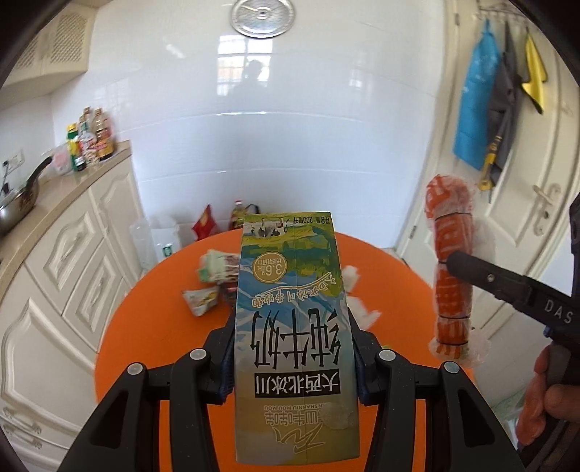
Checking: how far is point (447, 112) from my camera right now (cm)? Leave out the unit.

86.6

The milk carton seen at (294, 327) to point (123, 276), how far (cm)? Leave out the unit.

110.7

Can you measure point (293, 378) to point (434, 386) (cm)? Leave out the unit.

5.6

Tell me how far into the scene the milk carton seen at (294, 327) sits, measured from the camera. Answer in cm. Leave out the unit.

9.0

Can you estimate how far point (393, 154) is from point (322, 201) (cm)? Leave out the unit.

49.9

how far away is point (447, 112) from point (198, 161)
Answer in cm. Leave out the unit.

135.5

